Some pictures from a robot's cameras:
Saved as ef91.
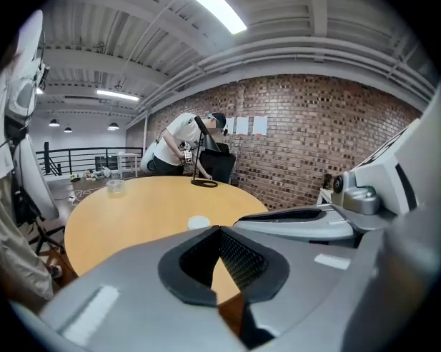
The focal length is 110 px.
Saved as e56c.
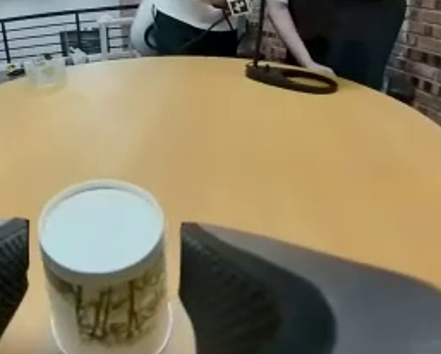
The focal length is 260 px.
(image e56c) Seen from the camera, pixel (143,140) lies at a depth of 0.36 m.
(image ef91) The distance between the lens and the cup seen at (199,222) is 0.27 m.
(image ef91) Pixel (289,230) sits 0.07 m from the camera.
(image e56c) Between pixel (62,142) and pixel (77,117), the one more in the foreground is pixel (62,142).
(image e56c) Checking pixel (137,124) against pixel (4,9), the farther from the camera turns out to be pixel (4,9).
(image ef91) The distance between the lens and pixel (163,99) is 3.11 m.
